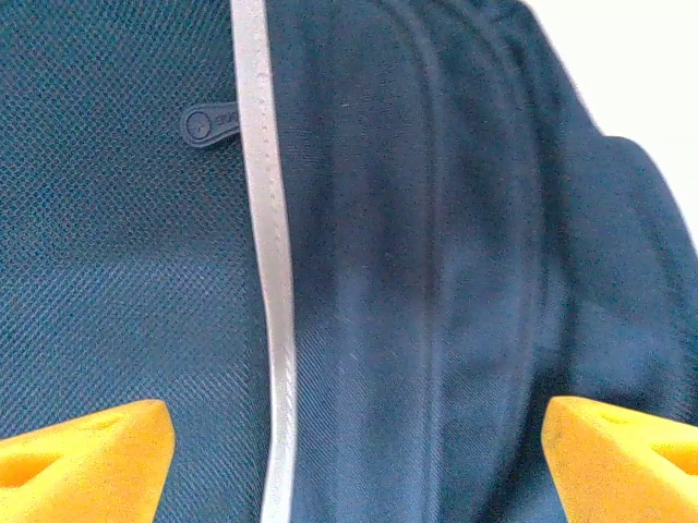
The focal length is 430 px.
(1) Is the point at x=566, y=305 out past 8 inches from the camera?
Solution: nope
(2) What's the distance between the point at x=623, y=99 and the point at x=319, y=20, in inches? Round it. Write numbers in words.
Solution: five inches
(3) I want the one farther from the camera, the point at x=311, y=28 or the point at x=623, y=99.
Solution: the point at x=623, y=99
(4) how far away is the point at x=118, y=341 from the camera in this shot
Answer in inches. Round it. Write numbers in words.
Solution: five inches
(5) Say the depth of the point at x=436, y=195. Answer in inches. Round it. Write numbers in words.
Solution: five inches
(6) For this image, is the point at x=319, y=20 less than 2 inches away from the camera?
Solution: nope
